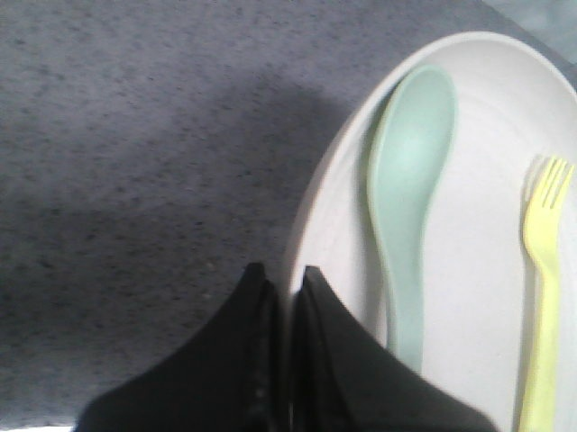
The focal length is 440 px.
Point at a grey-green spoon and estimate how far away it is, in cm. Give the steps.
Pixel: (407, 180)
Edge pixels: (387, 316), (423, 67)
Size in pixels = sqrt((423 - 387)**2 + (316 - 67)**2) = 252 px
Real size ~ 9.2 cm
Depth = focal length * real size / size in pixels = 440 * 9.2 / 252 = 16.1 cm
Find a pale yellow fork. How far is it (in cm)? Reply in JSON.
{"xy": [543, 297], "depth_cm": 22.0}
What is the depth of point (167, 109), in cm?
25.7
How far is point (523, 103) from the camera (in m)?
0.204
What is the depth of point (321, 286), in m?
0.106
